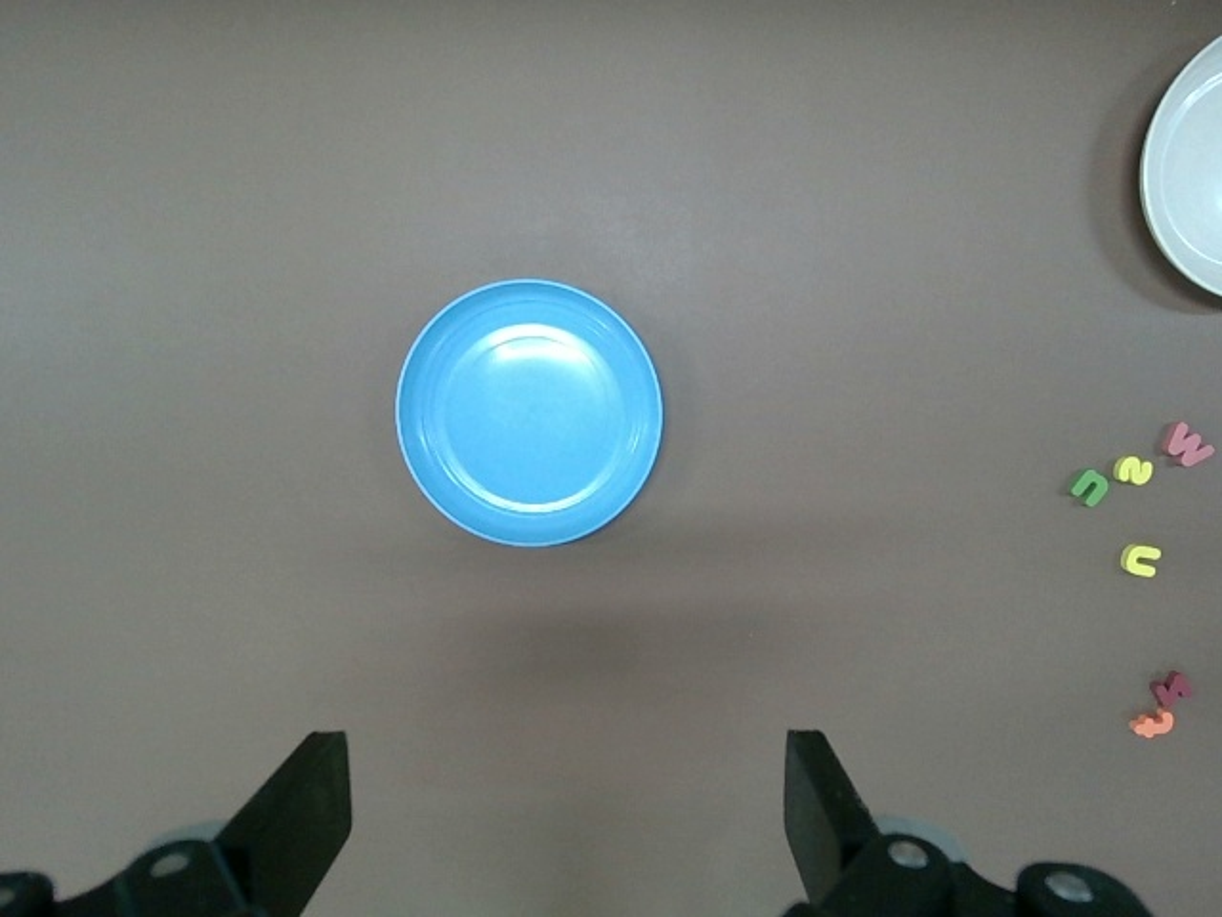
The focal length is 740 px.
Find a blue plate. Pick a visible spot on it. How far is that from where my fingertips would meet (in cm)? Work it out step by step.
Where the fingertips would meet: at (570, 747), depth ≈ 16.4 cm
Blue plate: at (527, 409), depth ≈ 56.1 cm
Ahead = object depth - fingertip depth = 56.1 - 16.4 = 39.7 cm
Right of the fingertips ≈ -5.7 cm
Down from the fingertips ≈ -10.6 cm
Total distance = √(ahead² + right² + down²) = √(39.7² + (-5.7)² + (-10.6)²) = 41.5 cm
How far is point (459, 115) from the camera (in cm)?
54.2
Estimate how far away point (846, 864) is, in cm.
11.2
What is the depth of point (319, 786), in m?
0.14
